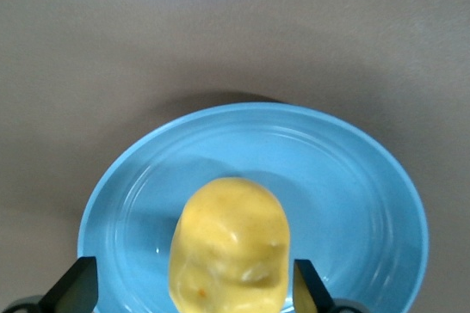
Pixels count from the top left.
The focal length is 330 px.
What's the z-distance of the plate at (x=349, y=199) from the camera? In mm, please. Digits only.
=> 187
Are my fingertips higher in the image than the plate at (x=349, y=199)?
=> no
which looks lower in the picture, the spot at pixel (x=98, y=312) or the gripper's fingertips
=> the spot at pixel (x=98, y=312)
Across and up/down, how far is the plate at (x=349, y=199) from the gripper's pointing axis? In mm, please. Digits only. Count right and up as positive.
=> (84, 26)
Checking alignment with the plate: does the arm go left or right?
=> right
